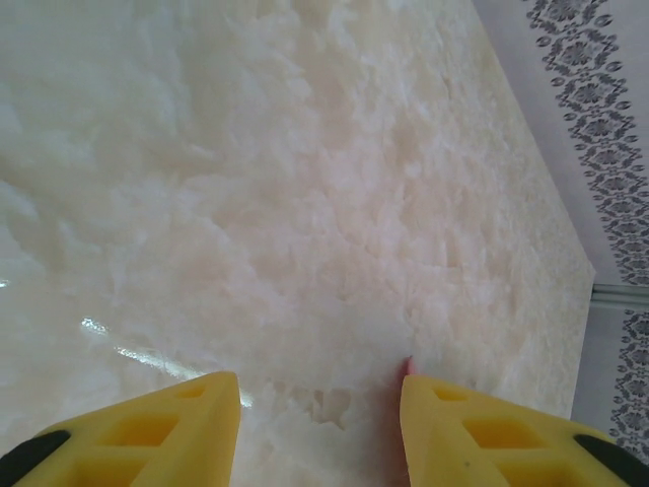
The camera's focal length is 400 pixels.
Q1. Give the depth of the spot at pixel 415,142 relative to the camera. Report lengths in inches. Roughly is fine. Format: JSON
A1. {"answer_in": 14}

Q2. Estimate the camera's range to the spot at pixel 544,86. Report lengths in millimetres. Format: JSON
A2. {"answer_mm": 488}

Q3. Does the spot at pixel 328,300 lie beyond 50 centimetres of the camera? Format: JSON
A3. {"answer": false}

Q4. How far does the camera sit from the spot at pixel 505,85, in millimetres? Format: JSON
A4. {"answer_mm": 478}

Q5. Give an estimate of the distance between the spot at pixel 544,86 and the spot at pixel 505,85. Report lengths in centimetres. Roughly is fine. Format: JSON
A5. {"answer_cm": 5}

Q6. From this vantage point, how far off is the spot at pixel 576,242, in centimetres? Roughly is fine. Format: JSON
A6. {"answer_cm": 69}

